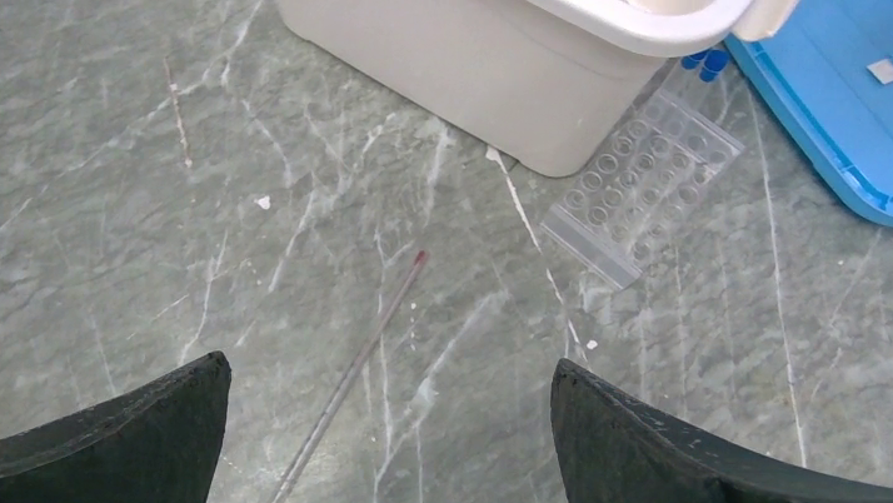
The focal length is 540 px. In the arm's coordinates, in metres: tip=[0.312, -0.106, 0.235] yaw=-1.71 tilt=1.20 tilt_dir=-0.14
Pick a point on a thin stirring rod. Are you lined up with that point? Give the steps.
Thin stirring rod: pixel (294, 471)
Spot straight below the gripper: (396, 430)
Offset right in the image: about -0.066 m
Offset up in the image: about -0.026 m
Image right, in the arm's axes = (cos(yaw), sin(yaw)) = (cos(-1.71), sin(-1.71)) = (-0.139, -0.990)
Image up, in the arm's axes = (-sin(yaw), cos(yaw)) = (0.990, -0.139)
Move = offset right * image right + offset up * image up = -0.066 * (-0.139, -0.990) + (-0.026) * (0.990, -0.139) = (-0.017, 0.069) m
Goal = tip + move = (0.312, -0.106) + (-0.017, 0.069) = (0.295, -0.037) m
Length of the move = sqrt((-0.017)^2 + 0.069^2) = 0.071 m
Lined up (within 0.02 m)? 0.071 >= 0.02, so no
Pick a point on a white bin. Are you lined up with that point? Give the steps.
White bin: pixel (529, 68)
Spot straight below the gripper: (396, 430)
Offset right in the image: about 0.072 m
Offset up in the image: about 0.189 m
Image right, in the arm's axes = (cos(yaw), sin(yaw)) = (cos(-1.71), sin(-1.71)) = (-0.139, -0.990)
Image up, in the arm's axes = (-sin(yaw), cos(yaw)) = (0.990, -0.139)
Move = offset right * image right + offset up * image up = 0.072 * (-0.139, -0.990) + 0.189 * (0.990, -0.139) = (0.177, -0.098) m
Goal = tip + move = (0.312, -0.106) + (0.177, -0.098) = (0.489, -0.204) m
Length of the move = sqrt(0.177^2 + (-0.098)^2) = 0.202 m
Lined up (within 0.02 m)? 0.202 >= 0.02, so no
